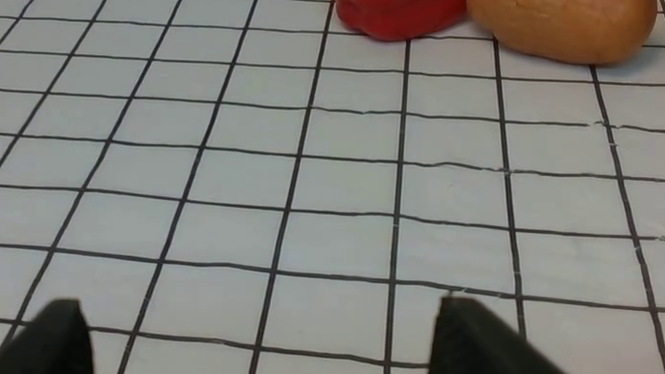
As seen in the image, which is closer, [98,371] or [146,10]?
[98,371]

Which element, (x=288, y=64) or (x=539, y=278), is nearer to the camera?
(x=539, y=278)

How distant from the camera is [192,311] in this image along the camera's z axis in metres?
0.331

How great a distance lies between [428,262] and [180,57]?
0.201 m

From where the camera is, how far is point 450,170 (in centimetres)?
40.1

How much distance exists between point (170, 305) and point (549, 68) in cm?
24.7

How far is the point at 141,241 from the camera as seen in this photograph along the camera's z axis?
36.1 cm

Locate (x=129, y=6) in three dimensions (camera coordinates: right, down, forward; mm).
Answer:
(-126, -112, 527)

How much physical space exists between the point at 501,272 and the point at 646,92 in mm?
157

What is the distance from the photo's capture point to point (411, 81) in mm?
459

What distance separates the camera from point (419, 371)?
312mm

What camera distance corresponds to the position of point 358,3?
1.557ft

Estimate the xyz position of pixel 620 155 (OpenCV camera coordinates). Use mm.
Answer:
(129, -15, 411)

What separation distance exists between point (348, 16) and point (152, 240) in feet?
0.631

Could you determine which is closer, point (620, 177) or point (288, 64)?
point (620, 177)

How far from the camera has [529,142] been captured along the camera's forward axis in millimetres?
419

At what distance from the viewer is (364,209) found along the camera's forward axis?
0.380 metres

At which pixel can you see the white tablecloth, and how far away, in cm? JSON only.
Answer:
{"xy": [238, 171], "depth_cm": 39.9}
